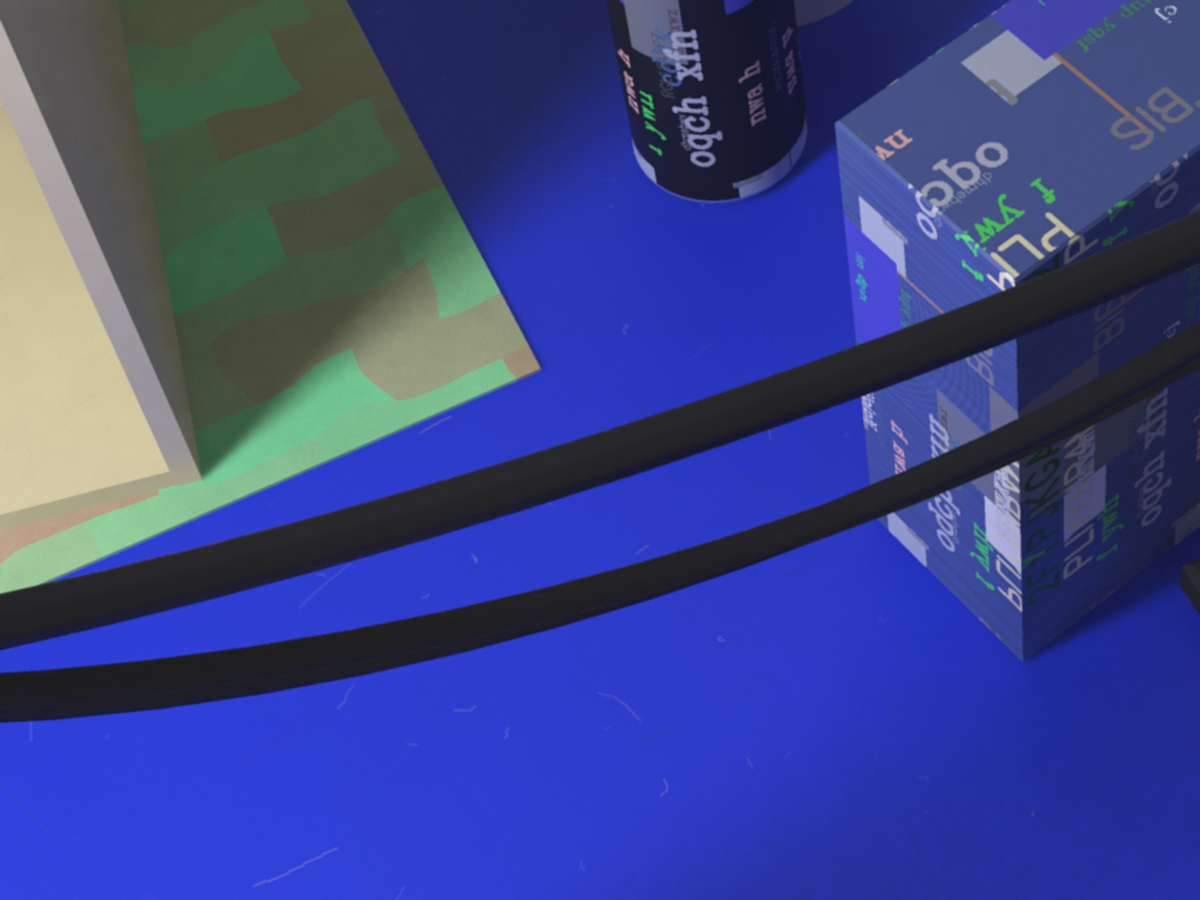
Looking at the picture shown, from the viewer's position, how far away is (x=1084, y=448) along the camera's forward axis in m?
0.749

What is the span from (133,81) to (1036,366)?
37.4 cm

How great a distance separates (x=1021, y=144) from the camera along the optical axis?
690 millimetres

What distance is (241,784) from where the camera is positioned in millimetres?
824

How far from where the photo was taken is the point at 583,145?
3.051ft

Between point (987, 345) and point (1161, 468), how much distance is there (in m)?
0.205

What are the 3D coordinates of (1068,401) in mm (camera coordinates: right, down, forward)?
(98, -10, 636)

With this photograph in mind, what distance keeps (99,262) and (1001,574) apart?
247mm

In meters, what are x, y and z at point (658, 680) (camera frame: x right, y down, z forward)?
(0.016, 0.063, 0.826)

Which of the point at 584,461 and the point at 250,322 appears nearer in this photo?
the point at 584,461

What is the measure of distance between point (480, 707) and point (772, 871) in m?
0.094

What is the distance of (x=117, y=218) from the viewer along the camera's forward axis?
837 mm

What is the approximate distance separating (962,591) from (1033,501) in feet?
0.244

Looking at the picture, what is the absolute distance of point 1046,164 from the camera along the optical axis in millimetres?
686

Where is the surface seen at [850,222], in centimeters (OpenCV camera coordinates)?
(6.0, -5.5, 72.9)

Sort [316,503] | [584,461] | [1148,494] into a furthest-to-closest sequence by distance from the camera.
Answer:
[316,503], [1148,494], [584,461]

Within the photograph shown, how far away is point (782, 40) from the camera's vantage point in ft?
2.836

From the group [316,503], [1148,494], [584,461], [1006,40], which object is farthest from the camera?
[316,503]

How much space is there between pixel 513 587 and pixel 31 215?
0.204 meters

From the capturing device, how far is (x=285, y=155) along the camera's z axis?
94.1 cm

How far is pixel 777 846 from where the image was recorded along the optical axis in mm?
794

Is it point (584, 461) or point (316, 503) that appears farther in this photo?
point (316, 503)

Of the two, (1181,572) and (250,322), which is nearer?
(1181,572)
